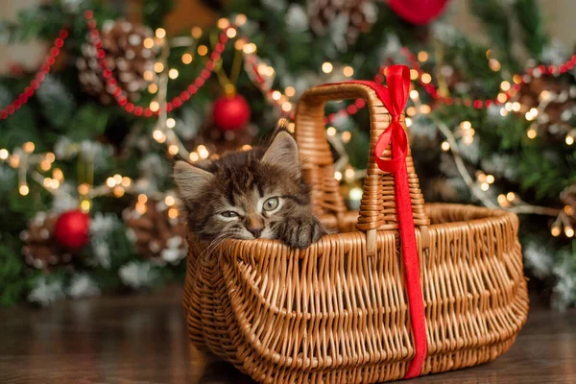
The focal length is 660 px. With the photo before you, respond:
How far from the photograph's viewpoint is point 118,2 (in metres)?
3.21

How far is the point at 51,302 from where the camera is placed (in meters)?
2.21

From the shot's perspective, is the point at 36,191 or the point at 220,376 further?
the point at 36,191

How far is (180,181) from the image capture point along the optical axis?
1.38 meters

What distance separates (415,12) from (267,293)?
1454 mm

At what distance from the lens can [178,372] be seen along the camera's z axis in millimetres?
1456

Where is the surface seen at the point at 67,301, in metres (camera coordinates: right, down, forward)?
(-0.74, 0.37, 2.23)

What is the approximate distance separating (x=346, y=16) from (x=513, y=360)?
1316mm

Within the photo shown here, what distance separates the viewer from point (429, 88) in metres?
2.15

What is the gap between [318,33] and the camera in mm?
2342

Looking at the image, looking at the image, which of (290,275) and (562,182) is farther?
(562,182)

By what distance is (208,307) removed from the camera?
1328 mm

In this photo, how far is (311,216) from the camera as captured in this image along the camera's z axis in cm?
127

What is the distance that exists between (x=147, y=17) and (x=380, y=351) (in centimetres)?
151

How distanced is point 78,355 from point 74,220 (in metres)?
0.57

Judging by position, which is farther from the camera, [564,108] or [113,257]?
[113,257]

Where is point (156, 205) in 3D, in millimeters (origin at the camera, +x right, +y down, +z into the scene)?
(-444, 47, 2219)

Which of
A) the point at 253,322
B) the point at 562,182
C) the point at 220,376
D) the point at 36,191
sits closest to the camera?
the point at 253,322

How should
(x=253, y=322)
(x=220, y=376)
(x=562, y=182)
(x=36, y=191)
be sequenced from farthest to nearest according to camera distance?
1. (x=36, y=191)
2. (x=562, y=182)
3. (x=220, y=376)
4. (x=253, y=322)

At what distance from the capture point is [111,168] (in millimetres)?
2287

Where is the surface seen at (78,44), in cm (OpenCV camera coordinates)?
(-70, -49, 220)

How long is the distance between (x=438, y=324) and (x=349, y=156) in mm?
1032

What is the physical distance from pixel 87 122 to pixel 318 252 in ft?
4.22
